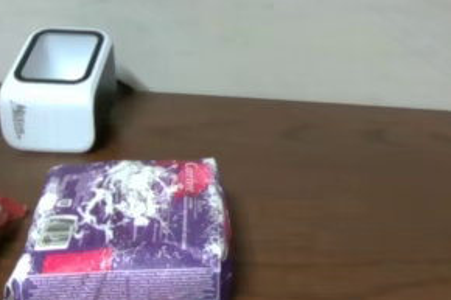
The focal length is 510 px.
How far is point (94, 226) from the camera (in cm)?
29.2
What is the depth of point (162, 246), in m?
0.283
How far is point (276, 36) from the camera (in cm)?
57.2
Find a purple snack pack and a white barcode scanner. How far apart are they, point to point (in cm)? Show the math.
Purple snack pack: at (123, 269), depth ≈ 27.0 cm
White barcode scanner: at (58, 87), depth ≈ 45.5 cm
Offset across the image ≈ 17.2 cm
Depth offset = 45.5 - 27.0 = 18.5 cm
Straight-line distance = sqrt(offset across the image^2 + depth offset^2) = sqrt(17.2^2 + 18.5^2) = 25.3 cm
